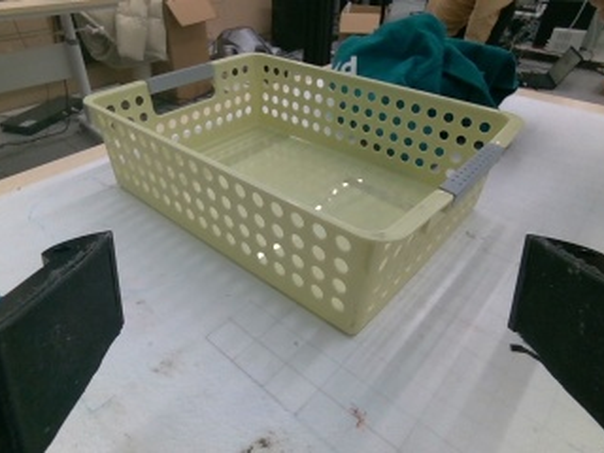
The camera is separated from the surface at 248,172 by 41.6 centimetres.
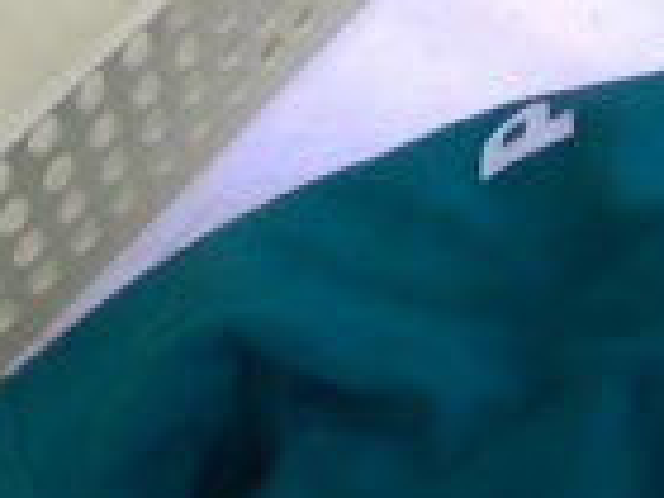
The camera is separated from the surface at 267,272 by 20.9 centimetres.
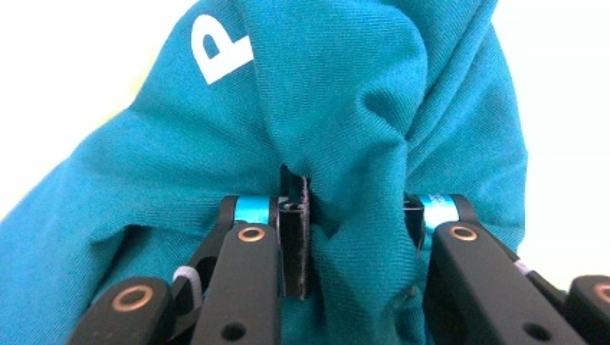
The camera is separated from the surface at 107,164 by 10.1 centimetres.
